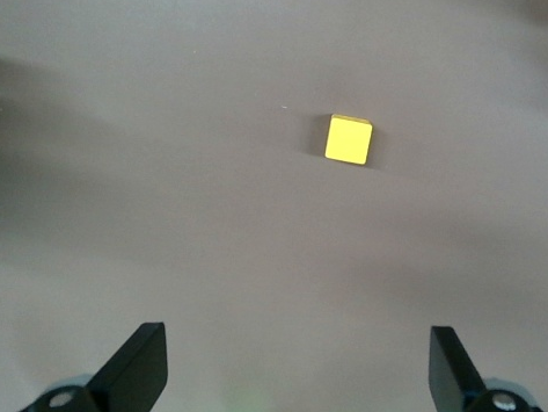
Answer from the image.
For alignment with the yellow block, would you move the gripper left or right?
Right

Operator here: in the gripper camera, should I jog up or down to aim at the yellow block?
Up

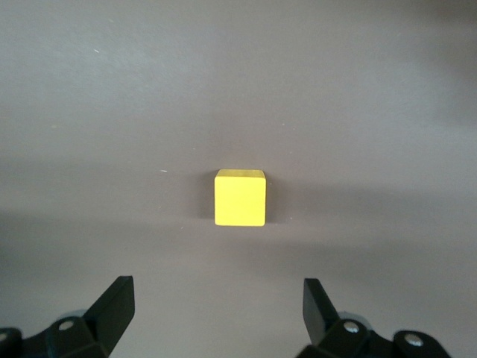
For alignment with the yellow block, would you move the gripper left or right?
Right

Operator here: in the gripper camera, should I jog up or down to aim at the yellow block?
Up

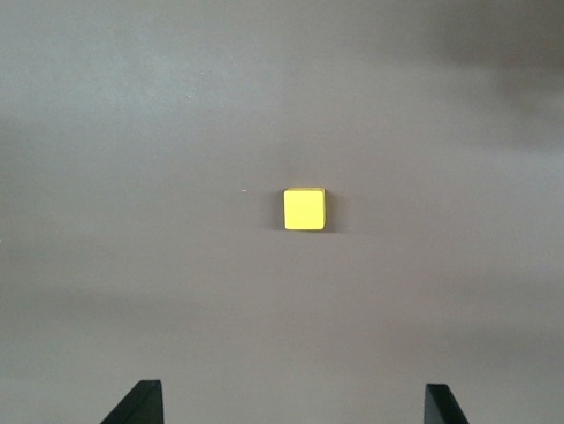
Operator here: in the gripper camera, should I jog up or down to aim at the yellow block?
Up

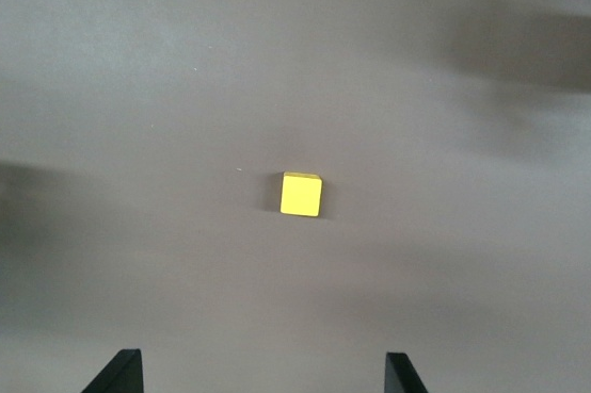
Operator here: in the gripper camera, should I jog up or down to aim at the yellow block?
Up

